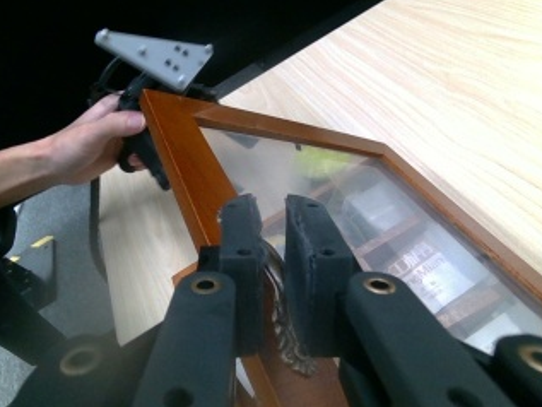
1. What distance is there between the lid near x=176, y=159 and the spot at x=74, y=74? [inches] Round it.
24
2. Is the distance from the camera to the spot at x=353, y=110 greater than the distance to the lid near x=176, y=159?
Yes.
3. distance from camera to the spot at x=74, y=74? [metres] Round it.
0.65
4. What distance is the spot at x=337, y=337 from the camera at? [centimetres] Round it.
8
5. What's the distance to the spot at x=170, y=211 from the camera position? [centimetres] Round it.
42
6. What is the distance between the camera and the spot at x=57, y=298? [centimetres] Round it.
138
